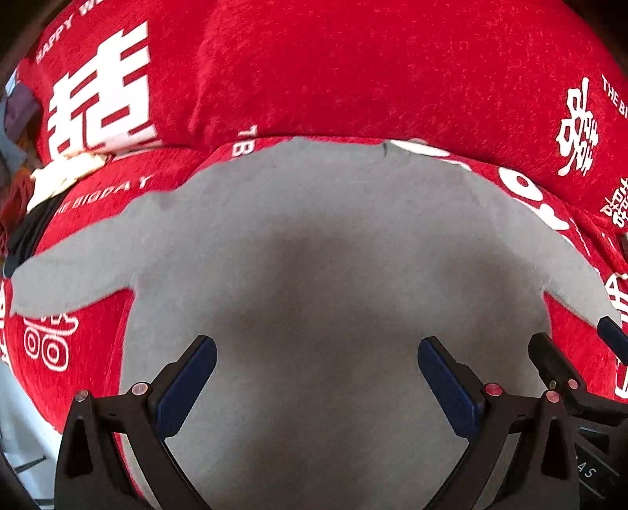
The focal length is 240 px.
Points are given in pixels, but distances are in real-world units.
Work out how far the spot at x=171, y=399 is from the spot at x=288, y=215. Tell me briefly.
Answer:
Just about 18.9 cm.
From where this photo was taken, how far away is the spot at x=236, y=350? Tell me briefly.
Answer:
About 16.2 cm from the camera.
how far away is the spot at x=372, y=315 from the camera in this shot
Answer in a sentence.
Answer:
It's roughly 17.9 cm from the lens.
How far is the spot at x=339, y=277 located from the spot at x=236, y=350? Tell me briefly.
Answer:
Close to 9.8 cm.
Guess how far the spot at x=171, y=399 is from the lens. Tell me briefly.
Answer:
About 6.6 cm from the camera.
